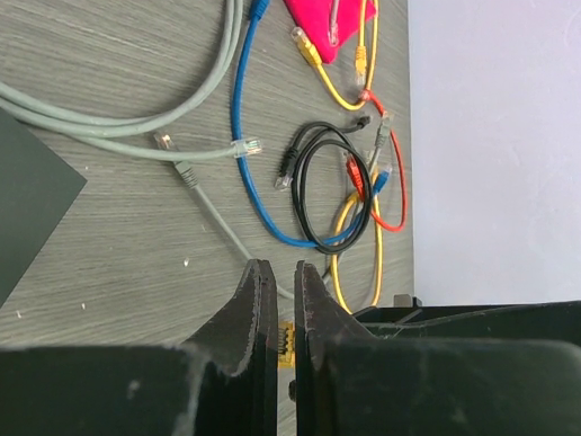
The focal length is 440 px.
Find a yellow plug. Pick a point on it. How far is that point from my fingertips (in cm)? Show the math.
Where the fingertips would meet: at (283, 274), depth ≈ 14.9 cm
Yellow plug: at (306, 47), depth ≈ 43.7 cm
Forward = object depth - fingertip depth = 43.7 - 14.9 = 28.8 cm
Right of the fingertips ≈ 1.6 cm
Down from the fingertips ≈ -18.9 cm
Total distance = √(forward² + right² + down²) = √(28.8² + 1.6² + (-18.9)²) = 34.5 cm
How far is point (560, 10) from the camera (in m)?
0.66
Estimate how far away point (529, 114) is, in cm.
67.9
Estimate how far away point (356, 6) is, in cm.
51.8
